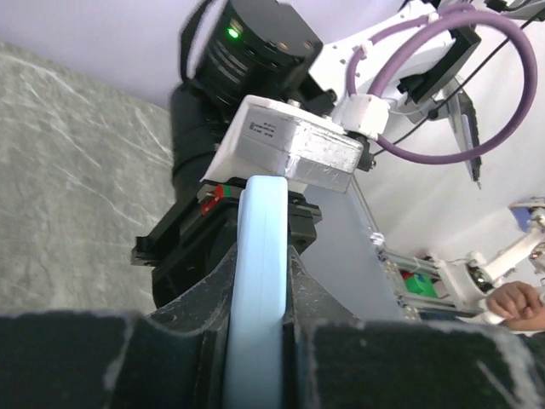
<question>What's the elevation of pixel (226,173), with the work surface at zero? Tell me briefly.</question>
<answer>Relative to the work surface, the height of pixel (226,173) is 28.9 centimeters.</answer>
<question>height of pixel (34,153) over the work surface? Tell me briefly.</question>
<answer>Measured up from the work surface, pixel (34,153) is at 0.0 centimeters.</answer>
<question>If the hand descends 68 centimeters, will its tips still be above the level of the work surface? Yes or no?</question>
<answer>no</answer>
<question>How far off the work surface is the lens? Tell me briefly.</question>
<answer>The lens's height over the work surface is 39.1 centimeters.</answer>
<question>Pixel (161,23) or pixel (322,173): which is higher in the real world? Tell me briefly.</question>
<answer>Of pixel (161,23) and pixel (322,173), pixel (322,173) is higher.</answer>
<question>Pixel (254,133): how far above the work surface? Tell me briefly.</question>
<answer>Pixel (254,133) is 32.1 centimeters above the work surface.</answer>
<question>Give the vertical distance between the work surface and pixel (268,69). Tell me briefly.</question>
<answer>Pixel (268,69) is 32.3 centimeters above the work surface.</answer>
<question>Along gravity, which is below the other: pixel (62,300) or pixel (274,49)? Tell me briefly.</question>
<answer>The one that's lower is pixel (62,300).</answer>
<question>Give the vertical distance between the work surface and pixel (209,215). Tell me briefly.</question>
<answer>Measured up from the work surface, pixel (209,215) is at 27.1 centimeters.</answer>
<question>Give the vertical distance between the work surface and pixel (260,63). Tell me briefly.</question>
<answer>Measured up from the work surface, pixel (260,63) is at 32.3 centimeters.</answer>
